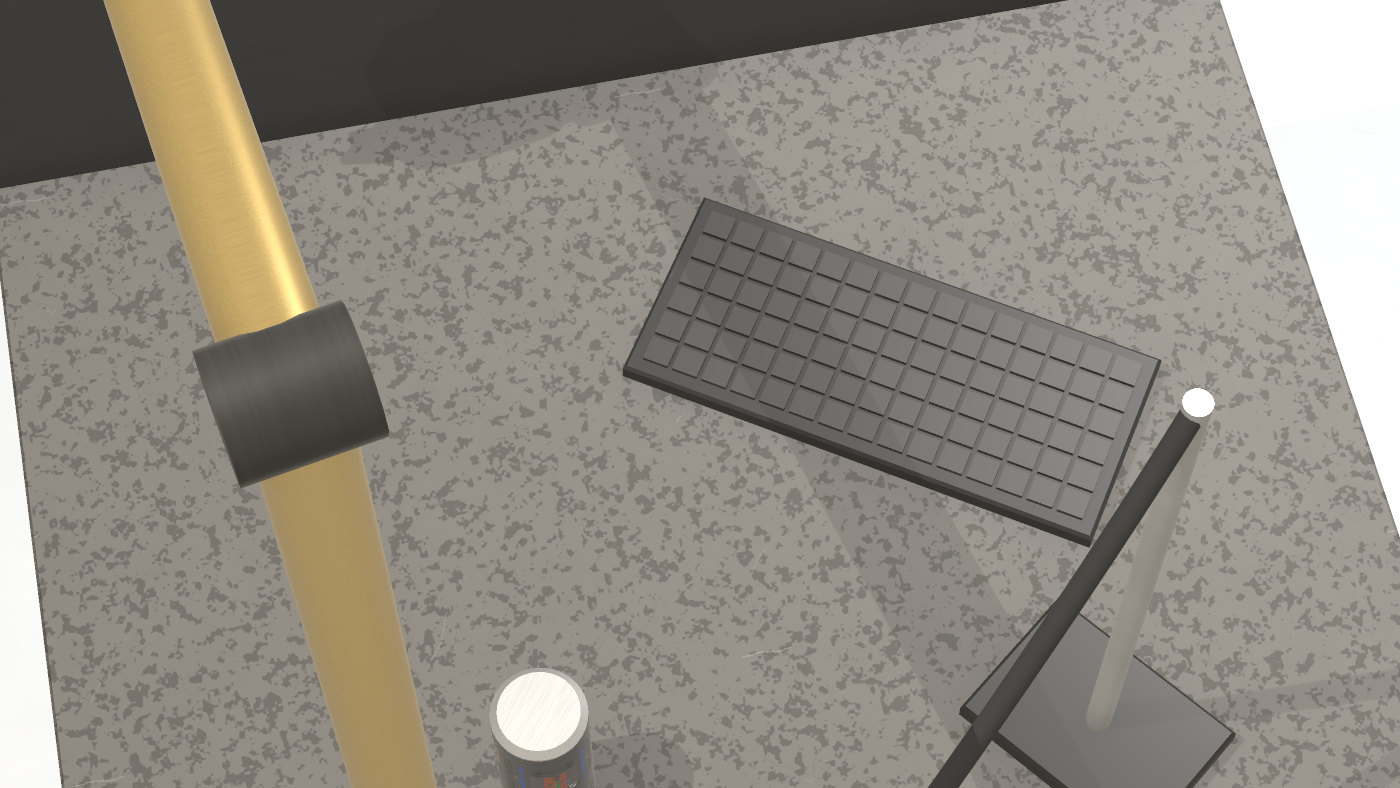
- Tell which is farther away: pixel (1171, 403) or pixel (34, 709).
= pixel (34, 709)
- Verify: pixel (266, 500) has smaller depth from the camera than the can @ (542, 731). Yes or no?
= yes
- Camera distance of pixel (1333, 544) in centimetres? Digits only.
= 186
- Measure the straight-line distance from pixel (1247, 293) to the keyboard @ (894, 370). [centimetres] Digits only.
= 23
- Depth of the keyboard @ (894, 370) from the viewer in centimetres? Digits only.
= 189
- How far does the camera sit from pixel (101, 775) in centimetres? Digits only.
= 180
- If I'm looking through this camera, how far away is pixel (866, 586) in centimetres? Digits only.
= 185
